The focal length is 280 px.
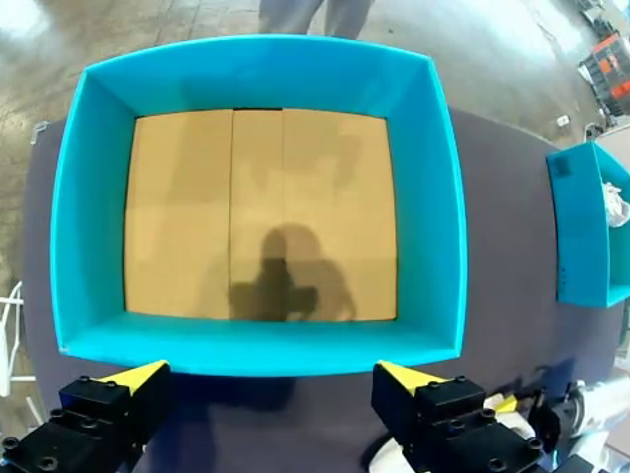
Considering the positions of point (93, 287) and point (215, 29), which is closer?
point (93, 287)

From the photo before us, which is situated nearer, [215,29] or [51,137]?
[51,137]

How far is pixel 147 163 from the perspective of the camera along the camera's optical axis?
1.038ft

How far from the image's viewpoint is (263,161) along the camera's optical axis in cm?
34.0

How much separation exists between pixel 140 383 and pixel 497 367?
0.525 meters

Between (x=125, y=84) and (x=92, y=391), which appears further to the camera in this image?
(x=125, y=84)

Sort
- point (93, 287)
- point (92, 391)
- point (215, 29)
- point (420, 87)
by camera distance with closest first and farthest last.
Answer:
point (92, 391)
point (93, 287)
point (420, 87)
point (215, 29)

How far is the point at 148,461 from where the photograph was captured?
0.279m

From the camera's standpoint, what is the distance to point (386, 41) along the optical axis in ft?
4.244

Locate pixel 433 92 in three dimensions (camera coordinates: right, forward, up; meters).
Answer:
(0.124, 0.242, 0.146)

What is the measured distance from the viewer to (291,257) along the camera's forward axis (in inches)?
13.23

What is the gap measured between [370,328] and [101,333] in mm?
293

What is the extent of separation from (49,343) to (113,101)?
1.243ft

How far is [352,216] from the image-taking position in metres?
0.352

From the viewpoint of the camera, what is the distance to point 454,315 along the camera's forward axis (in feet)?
0.738

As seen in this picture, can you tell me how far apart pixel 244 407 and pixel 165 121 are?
402 mm

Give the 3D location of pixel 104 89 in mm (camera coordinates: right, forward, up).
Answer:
(-232, 226, 180)

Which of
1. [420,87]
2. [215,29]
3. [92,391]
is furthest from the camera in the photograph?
[215,29]

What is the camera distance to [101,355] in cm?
17.0

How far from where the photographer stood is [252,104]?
335 millimetres

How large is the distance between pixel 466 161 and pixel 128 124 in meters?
0.502

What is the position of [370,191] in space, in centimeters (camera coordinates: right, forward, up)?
(7.3, 35.8, 5.9)

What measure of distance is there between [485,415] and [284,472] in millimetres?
409
